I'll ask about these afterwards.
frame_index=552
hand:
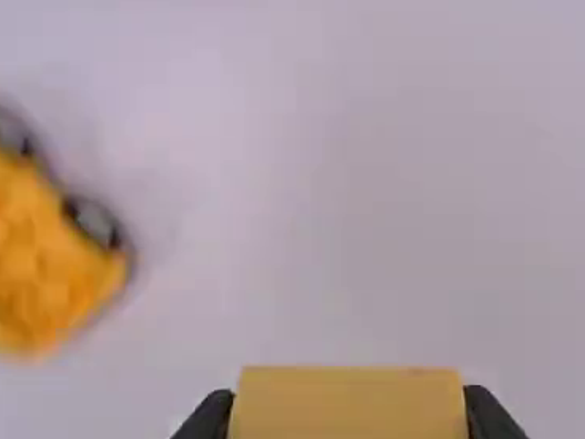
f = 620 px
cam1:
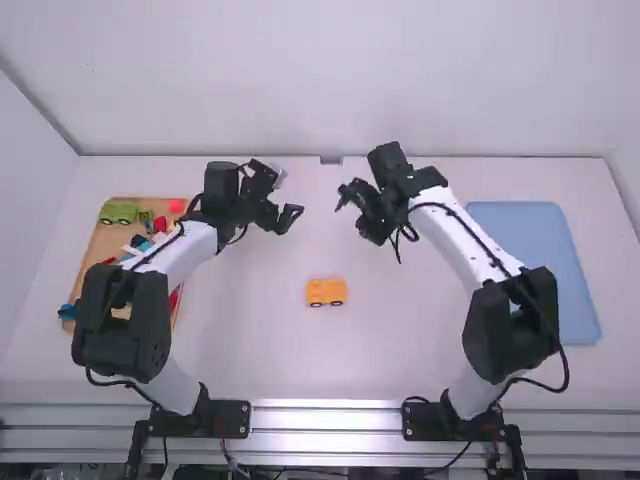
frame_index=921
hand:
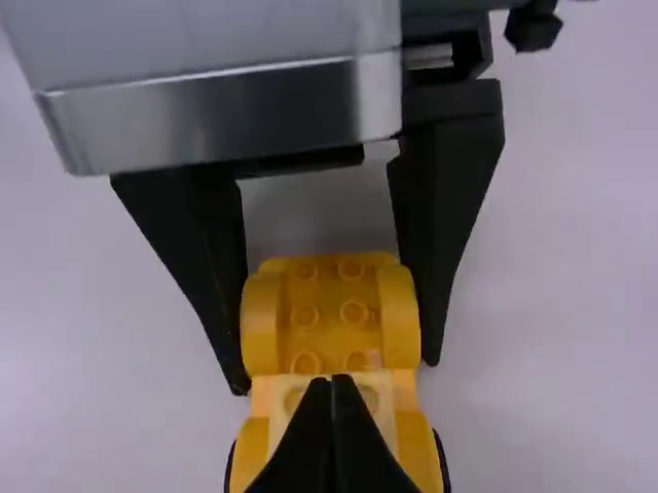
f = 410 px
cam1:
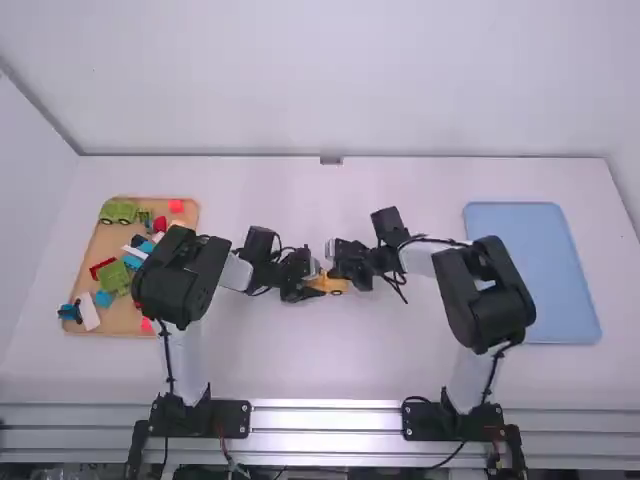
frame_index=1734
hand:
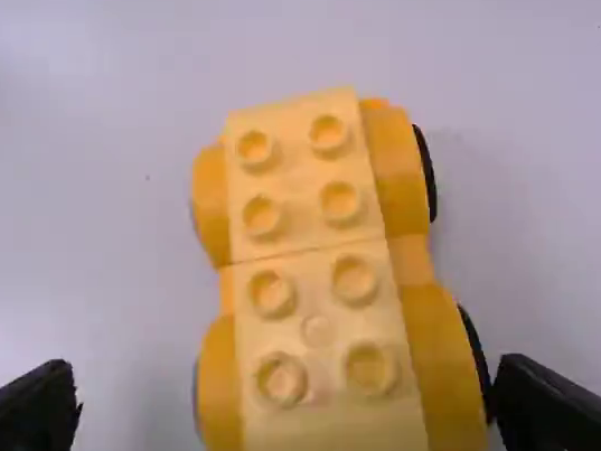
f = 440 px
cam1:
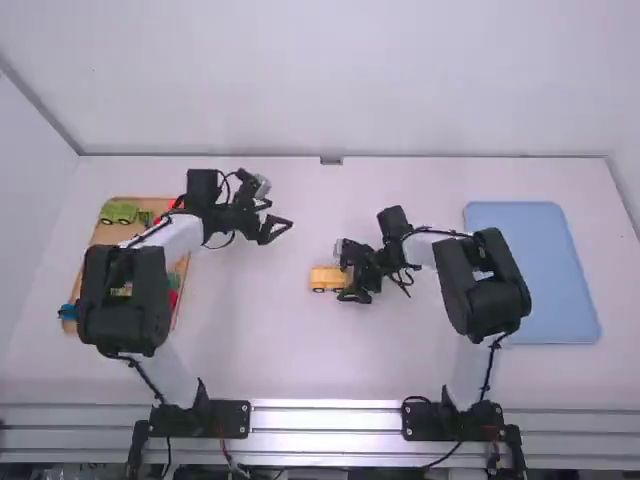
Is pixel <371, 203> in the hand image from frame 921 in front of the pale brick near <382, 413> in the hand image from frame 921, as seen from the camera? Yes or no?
No
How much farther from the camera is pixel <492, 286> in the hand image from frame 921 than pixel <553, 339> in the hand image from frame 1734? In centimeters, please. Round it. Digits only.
4
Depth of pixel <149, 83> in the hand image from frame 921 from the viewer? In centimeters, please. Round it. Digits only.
6
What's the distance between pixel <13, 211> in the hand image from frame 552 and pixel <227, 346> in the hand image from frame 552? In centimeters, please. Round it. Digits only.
10
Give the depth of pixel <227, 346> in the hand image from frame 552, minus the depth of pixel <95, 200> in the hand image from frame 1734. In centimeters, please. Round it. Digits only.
11
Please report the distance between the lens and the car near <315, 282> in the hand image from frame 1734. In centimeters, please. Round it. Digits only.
9
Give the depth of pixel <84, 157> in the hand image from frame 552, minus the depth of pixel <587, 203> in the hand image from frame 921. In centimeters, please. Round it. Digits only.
9
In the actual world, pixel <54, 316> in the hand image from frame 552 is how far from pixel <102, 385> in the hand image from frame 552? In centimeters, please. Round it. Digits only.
4
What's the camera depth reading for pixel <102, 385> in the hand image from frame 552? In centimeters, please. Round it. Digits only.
27
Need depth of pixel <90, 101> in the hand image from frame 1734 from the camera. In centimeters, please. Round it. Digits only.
17
